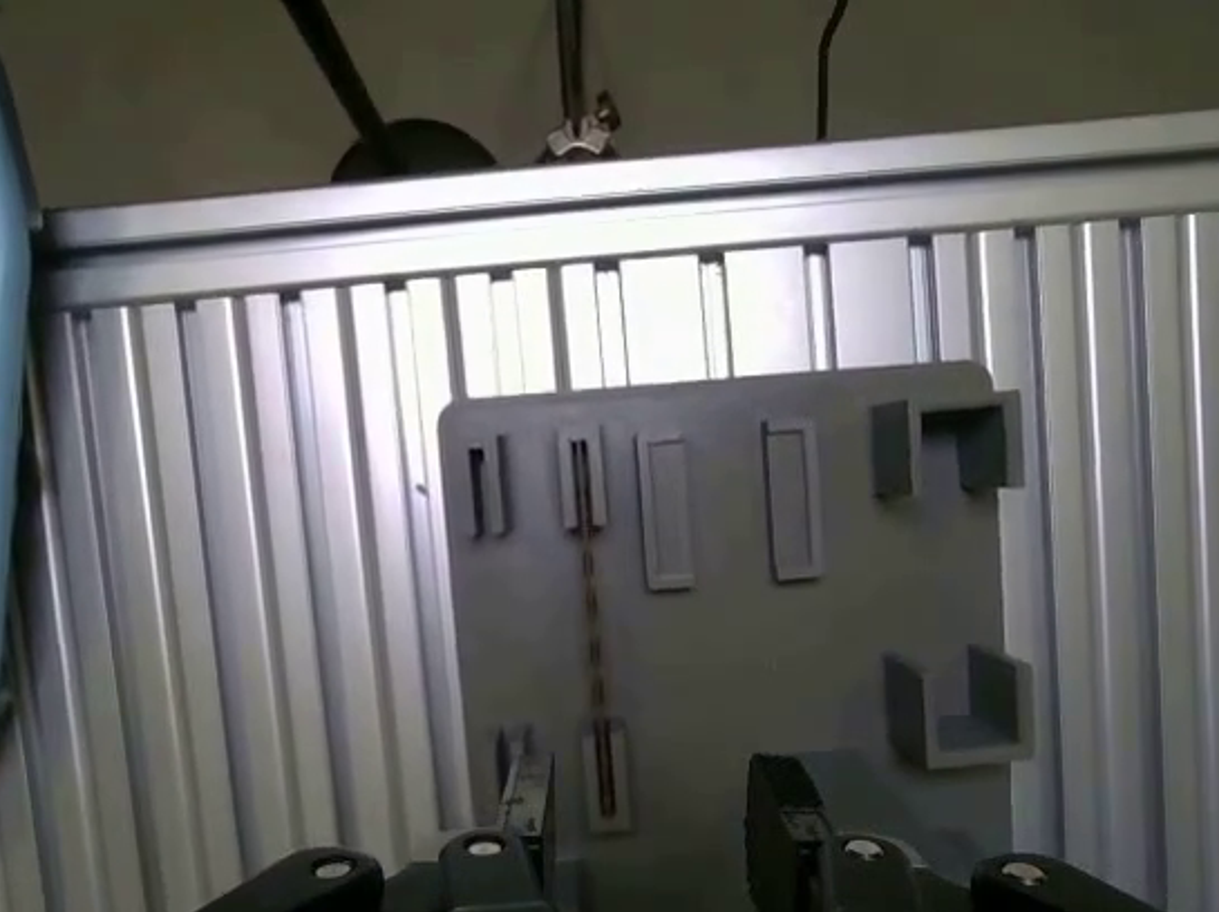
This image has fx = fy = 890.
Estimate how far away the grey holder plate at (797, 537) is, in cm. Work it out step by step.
Real size ≈ 20.3 cm
Opposite edges: (462, 682), (1000, 638)
Apparent size = √((1000 - 462)² + (682 - 638)²) = 540 px
Distance = focal length · real size / apparent size = 890 · 20.3 / 540 = 33.5 cm
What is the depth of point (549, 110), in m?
1.08
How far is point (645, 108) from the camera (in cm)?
108.2
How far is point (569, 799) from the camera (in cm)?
33.3
